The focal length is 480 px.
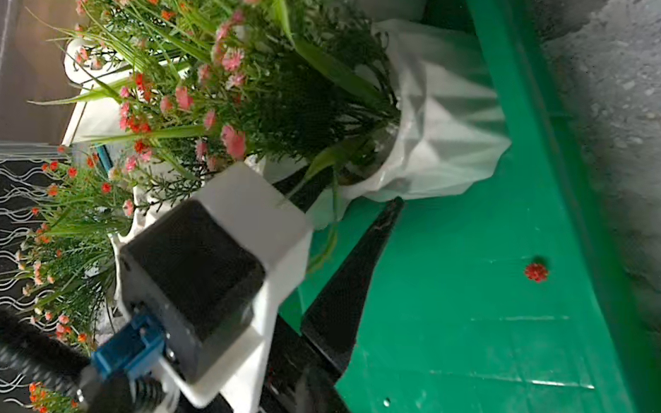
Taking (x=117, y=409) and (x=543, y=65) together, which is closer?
(x=117, y=409)

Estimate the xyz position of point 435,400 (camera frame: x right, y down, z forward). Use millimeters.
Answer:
(56, 104, 322)

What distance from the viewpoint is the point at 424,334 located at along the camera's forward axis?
1.058 feet

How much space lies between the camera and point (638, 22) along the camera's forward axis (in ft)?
0.758

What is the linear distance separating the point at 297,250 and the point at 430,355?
206 millimetres

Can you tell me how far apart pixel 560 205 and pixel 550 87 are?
0.076 meters

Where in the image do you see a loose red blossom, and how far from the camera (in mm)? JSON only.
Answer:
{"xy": [537, 273], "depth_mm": 266}

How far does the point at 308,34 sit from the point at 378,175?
0.071 m

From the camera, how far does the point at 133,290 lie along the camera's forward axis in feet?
0.400

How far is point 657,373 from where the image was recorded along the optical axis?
24.3cm

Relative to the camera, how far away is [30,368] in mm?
118

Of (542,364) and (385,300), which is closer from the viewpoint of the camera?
(542,364)

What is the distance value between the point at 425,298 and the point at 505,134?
0.358ft

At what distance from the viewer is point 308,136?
0.222m

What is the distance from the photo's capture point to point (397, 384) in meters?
0.341

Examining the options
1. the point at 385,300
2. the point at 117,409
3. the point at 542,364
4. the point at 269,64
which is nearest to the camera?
the point at 117,409

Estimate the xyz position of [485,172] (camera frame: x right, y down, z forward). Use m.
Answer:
(0.076, -0.019, 0.271)

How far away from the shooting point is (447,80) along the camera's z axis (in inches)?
9.07
